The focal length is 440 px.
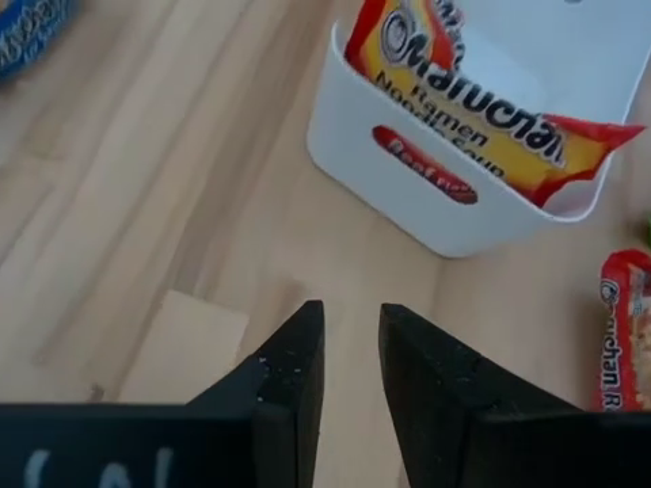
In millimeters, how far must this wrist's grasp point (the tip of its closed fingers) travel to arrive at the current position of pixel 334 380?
120

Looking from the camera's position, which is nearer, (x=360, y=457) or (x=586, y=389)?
(x=360, y=457)

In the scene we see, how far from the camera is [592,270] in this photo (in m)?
0.294

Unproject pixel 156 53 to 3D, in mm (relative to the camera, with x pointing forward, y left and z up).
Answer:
(254, 99, 111)

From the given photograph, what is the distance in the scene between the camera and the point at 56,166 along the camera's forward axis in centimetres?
21.5

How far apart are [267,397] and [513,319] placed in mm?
236

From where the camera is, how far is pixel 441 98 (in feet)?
0.571

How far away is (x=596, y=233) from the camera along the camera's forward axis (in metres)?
0.306

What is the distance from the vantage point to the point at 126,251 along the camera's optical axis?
212 mm

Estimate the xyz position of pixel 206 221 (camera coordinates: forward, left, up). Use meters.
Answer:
(0.228, 0.062, 0.012)

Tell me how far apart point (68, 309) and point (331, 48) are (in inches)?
6.48

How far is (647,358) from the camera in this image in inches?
8.95

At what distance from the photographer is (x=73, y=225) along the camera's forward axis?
0.684 feet

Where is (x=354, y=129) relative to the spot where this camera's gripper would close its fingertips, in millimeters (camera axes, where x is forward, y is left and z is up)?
(102, -6, 75)

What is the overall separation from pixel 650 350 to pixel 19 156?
0.334 metres

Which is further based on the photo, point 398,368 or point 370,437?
point 370,437

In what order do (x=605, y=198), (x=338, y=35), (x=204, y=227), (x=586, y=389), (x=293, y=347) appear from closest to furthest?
(x=293, y=347) < (x=338, y=35) < (x=204, y=227) < (x=586, y=389) < (x=605, y=198)

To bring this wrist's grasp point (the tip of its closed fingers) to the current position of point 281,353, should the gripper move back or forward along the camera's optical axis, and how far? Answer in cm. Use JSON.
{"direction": "back", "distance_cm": 3.4}

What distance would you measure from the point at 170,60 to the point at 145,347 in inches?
6.51

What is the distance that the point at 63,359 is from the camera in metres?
0.188

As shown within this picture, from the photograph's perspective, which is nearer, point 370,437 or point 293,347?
point 293,347

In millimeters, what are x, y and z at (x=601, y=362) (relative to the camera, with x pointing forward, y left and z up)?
(249, -157, -68)

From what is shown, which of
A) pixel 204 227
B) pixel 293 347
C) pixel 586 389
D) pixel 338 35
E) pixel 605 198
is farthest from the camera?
pixel 605 198

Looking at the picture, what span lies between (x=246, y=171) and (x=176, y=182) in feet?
0.124

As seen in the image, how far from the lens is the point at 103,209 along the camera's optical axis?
215mm

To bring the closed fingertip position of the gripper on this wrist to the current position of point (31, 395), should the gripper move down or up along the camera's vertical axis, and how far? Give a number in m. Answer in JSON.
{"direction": "down", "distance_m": 0.043}

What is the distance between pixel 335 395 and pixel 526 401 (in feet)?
0.548
